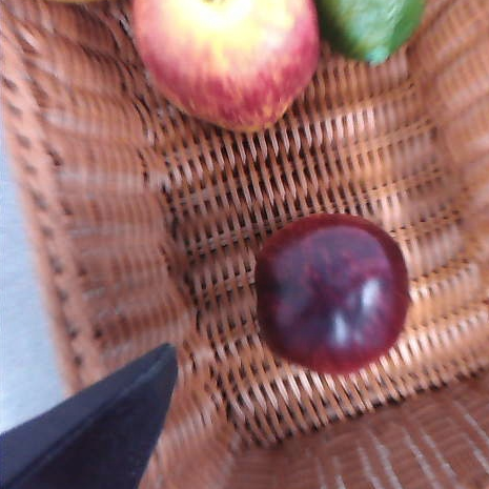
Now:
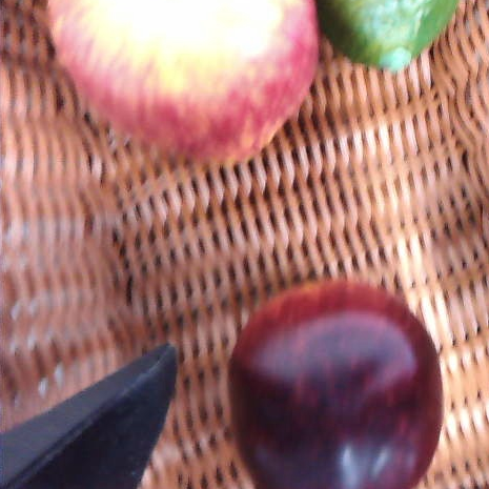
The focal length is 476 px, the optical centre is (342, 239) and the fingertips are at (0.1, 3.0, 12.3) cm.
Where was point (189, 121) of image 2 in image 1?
[230, 93]
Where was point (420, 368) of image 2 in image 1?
[390, 263]
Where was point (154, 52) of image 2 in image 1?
[210, 43]
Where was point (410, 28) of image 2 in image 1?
[387, 31]
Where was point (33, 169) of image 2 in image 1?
[108, 134]
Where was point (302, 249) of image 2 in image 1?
[307, 201]
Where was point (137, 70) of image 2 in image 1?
[197, 56]
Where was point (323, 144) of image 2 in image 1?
[323, 121]
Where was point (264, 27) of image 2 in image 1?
[282, 28]
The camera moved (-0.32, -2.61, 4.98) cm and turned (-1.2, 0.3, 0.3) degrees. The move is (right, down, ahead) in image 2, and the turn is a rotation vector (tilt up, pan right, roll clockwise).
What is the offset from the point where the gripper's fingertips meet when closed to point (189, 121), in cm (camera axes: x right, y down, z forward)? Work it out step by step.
In image 1: (230, 93)
Lens distortion: small
With the camera's turn undone = (230, 93) rotated by (1.2, -0.3, -0.3) degrees = (226, 82)
Shift in y = 82 - 121 = -39 px
Pixels from centre = 82 - 239 = -157 px
Depth = (focal length * move down - pixels from centre * move ahead) / shift = (476 * (-2.61) - (-157) * 4.98) / (-39) = (-1242.36 - (-781.86)) / (-39) = -460.5 / (-39) = 11.8 cm
Right of the camera = (x - centre x) * depth / focal length = (189 - 342) * 11.8 / 476 = -3.8 cm
Down from the camera = (y - centre y) * depth / focal length = (121 - 239) * 11.8 / 476 = -2.9 cm
Offset = (right, down, depth) - fingertips = (-3.8, -2.9, 11.8) - (0.1, 3.0, 12.3) = (-3.9, -5.9, -0.5) cm
Would the fingertips close on that exact spot? no
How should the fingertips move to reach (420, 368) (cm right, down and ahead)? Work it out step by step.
In image 1: (390, 263)
Lens distortion: small
With the camera's turn undone = (390, 263) rotated by (1.2, -0.3, -0.3) degrees = (388, 253)
Shift in y = 253 - 368 = -115 px
Pixels from centre = 253 - 239 = 14 px
Depth = (focal length * move down - pixels from centre * move ahead) / shift = (476 * (-2.61) - 14 * 4.98) / (-115) = (-1242.36 - 69.72) / (-115) = -1312.08 / (-115) = 11.4 cm
Right of the camera = (x - centre x) * depth / focal length = (420 - 342) * 11.4 / 476 = 1.9 cm
Down from the camera = (y - centre y) * depth / focal length = (368 - 239) * 11.4 / 476 = 3.1 cm
Offset = (right, down, depth) - fingertips = (1.9, 3.1, 11.4) - (0.1, 3.0, 12.3) = (1.8, 0.1, -0.9) cm
Would the fingertips close on that exact spot? yes
